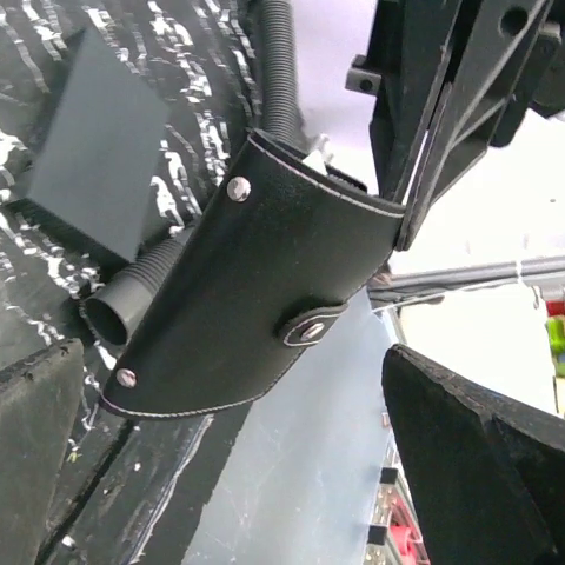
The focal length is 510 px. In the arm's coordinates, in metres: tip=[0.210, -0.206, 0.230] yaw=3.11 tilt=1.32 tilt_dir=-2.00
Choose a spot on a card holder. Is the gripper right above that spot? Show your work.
Card holder: at (254, 294)
Spot straight below the gripper: (127, 354)
Offset right in the picture ≈ 0.014 m
Offset up in the picture ≈ 0.018 m
Picture right, in the arm's axes = (cos(yaw), sin(yaw)) = (cos(3.11), sin(3.11)) = (-1.000, 0.032)
Picture up, in the arm's axes = (-sin(yaw), cos(yaw)) = (-0.032, -1.000)
Move = offset right × picture right + offset up × picture up = 0.014 × (-1.000, 0.032) + 0.018 × (-0.032, -1.000) = (-0.015, -0.018) m
Goal = tip + move = (0.210, -0.206) + (-0.015, -0.018) = (0.195, -0.224) m
Distance to move = √((-0.015)² + (-0.018)²) = 0.023 m
Lined up (within 0.02 m)? 0.023 ≥ 0.02, so no
